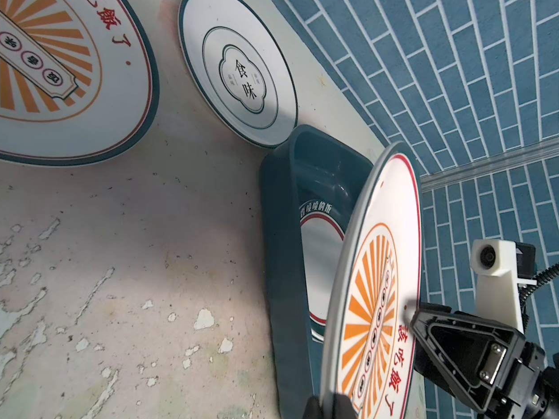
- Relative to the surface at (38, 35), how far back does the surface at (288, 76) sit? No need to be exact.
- 20 centimeters.
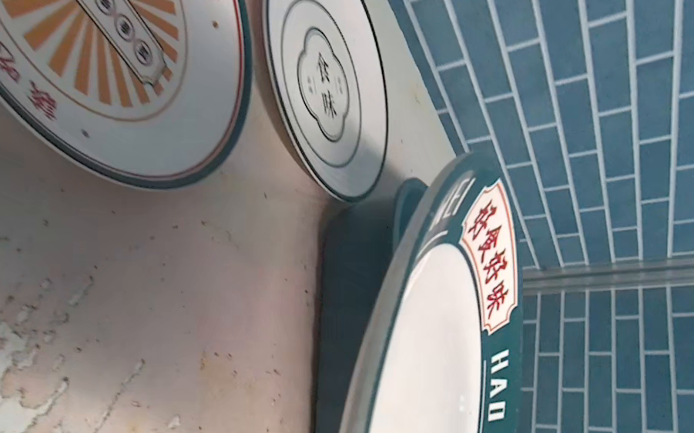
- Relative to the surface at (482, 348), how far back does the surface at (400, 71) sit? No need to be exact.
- 40 centimeters.
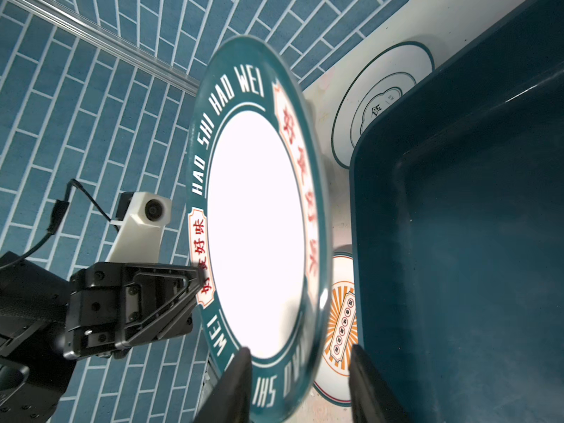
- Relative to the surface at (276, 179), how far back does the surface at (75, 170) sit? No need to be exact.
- 50 centimeters.
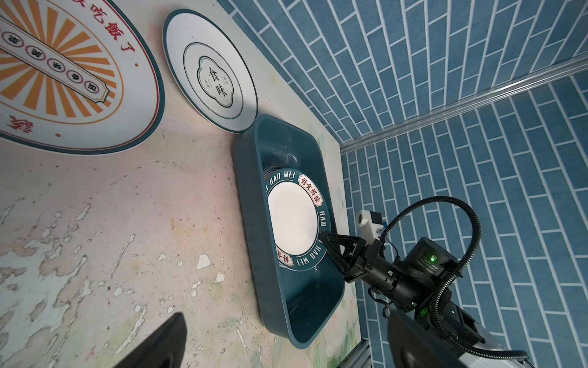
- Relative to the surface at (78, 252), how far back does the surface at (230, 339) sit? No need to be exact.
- 11 centimeters.
